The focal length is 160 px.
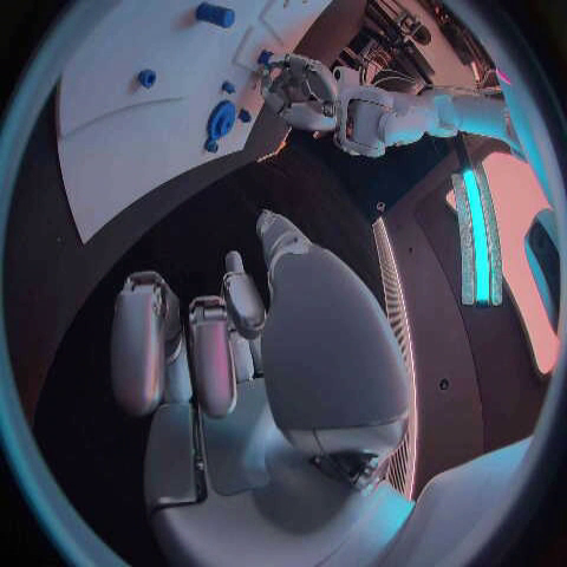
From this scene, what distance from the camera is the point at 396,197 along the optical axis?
2.404 metres

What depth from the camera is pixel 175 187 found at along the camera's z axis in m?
0.235

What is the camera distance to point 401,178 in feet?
7.446

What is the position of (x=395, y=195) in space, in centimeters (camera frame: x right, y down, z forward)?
(222.2, -134.0, 239.4)

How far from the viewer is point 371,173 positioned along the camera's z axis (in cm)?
234.8

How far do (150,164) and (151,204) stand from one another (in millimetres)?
74

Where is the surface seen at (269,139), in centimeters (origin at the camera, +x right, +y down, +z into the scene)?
(-3.4, -42.8, 50.4)

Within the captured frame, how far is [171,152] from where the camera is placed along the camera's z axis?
0.551ft

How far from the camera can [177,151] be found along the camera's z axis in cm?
17.7

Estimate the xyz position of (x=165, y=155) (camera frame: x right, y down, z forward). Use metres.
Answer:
(-0.157, -0.142, 0.160)

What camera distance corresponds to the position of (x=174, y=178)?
0.218 meters

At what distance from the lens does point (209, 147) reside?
22.4 cm

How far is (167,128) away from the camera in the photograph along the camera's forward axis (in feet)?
0.429

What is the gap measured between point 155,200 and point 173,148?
80 millimetres
